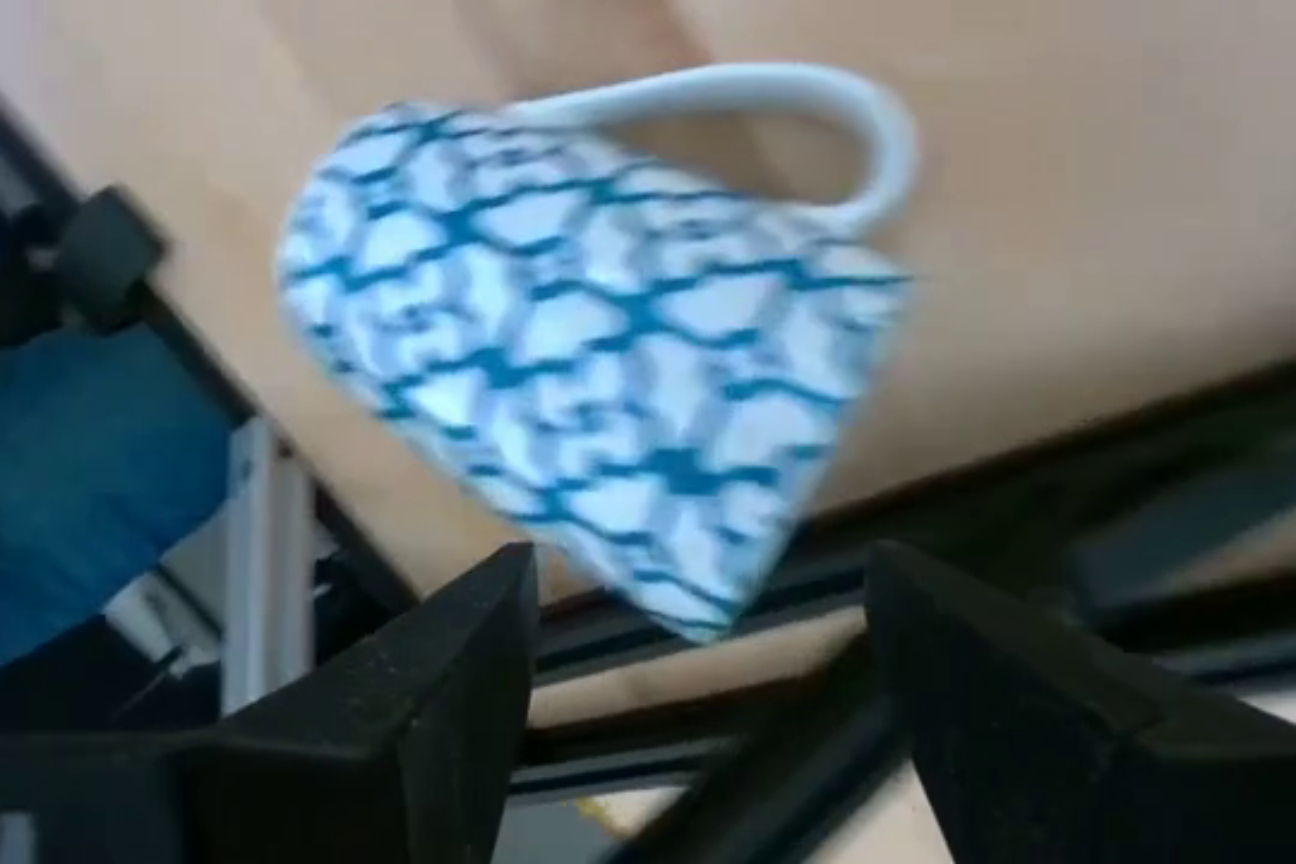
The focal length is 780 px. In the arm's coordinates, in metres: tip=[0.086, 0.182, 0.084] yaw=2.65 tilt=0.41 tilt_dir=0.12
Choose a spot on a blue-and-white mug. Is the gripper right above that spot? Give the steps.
Blue-and-white mug: at (594, 394)
Going straight down, the gripper lands at: (745, 486)
Gap right in the picture ≈ -0.028 m
Gap up in the picture ≈ 0.009 m
Picture right, in the arm's axes = (cos(yaw), sin(yaw)) = (cos(2.65), sin(2.65)) = (-0.882, 0.472)
Picture up, in the arm's axes = (-sin(yaw), cos(yaw)) = (-0.472, -0.882)
Move = gap right × picture right + gap up × picture up = -0.028 × (-0.882, 0.472) + 0.009 × (-0.472, -0.882) = (0.020, -0.021) m
Goal = tip + move = (0.086, 0.182) + (0.020, -0.021) = (0.106, 0.161) m
Distance to move = √(0.020² + (-0.021)²) = 0.029 m
Lined up (within 0.02 m)? 0.029 ≥ 0.02, so no
